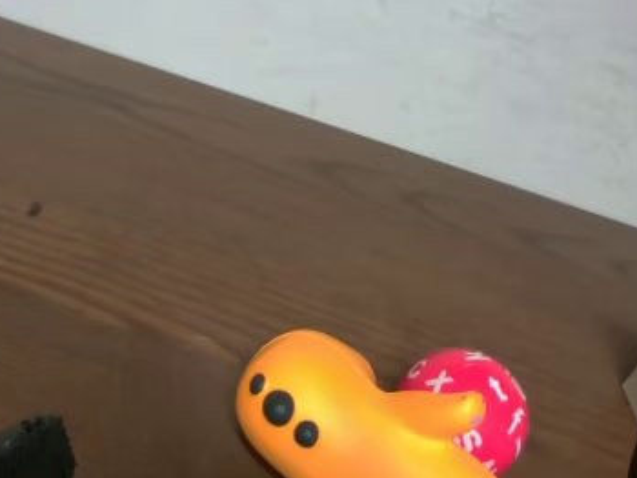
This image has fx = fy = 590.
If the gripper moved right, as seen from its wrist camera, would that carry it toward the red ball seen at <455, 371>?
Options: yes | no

yes

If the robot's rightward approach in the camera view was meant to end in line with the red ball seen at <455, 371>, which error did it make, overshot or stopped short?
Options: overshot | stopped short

stopped short

